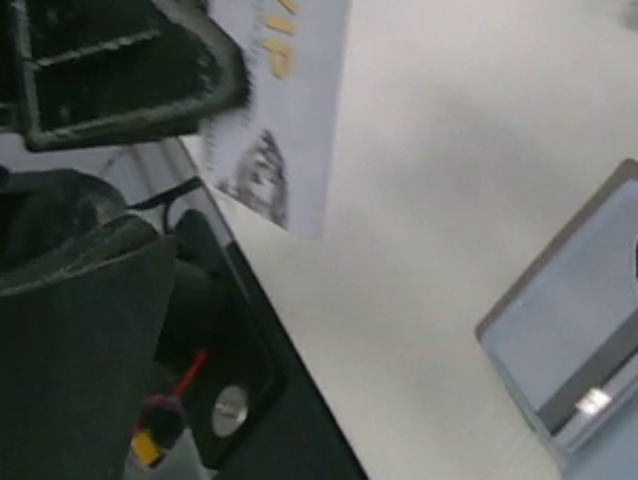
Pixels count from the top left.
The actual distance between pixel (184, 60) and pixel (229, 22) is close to 16mm.
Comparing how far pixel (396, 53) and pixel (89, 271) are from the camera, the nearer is pixel (89, 271).
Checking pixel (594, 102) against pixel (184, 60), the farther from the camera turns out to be pixel (594, 102).
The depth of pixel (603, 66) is 366mm.
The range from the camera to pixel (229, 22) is 213mm.
